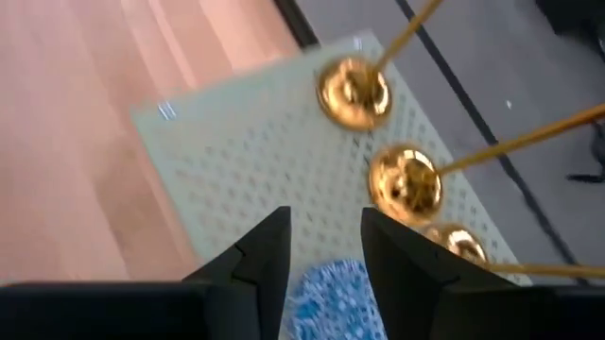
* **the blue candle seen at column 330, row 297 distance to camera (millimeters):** 199
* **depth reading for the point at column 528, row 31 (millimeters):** 1995
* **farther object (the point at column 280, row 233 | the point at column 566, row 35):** point at column 566, row 35
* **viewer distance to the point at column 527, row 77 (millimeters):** 1864
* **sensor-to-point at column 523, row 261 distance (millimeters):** 1480
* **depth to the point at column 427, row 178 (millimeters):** 236
